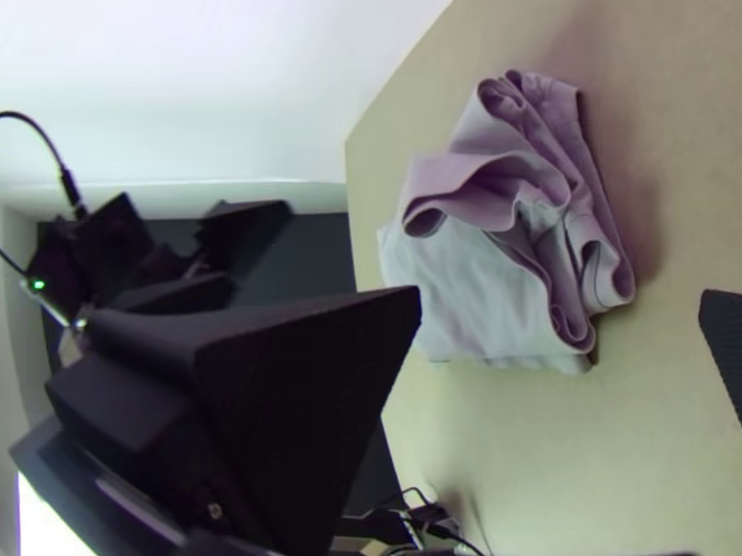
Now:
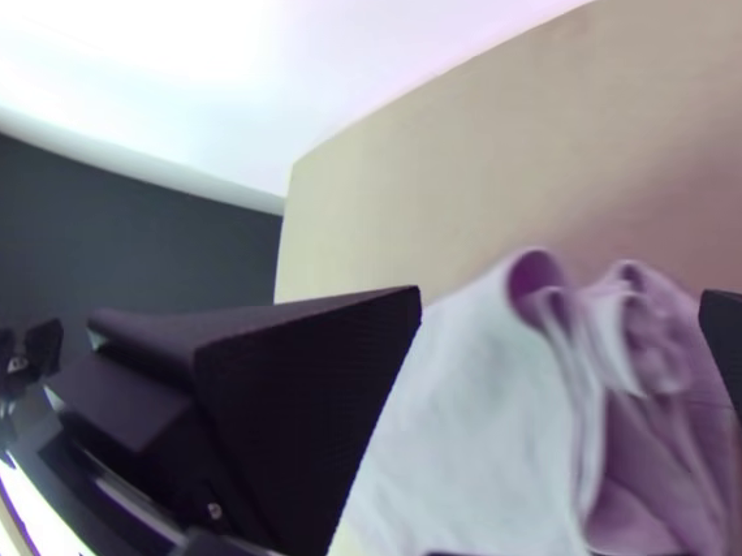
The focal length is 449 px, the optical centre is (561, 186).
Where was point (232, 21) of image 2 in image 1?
[282, 35]
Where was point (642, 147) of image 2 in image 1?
[529, 17]
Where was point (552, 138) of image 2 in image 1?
[492, 33]
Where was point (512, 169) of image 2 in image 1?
[477, 60]
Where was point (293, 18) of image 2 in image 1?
[325, 20]
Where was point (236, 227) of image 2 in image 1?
[308, 231]
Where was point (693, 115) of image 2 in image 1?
out of view
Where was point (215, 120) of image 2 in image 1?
[277, 122]
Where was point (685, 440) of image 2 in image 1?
[561, 142]
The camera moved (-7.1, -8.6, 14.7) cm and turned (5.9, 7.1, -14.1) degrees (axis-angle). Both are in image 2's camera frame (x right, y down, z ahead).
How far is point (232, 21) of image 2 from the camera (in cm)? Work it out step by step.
Match in image 1: (282, 35)
Lens distortion: too large to triangulate
Depth ≈ 27.5 cm
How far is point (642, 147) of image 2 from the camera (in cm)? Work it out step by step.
Match in image 1: (529, 17)
Lens distortion: too large to triangulate
Depth ≈ 18.8 cm
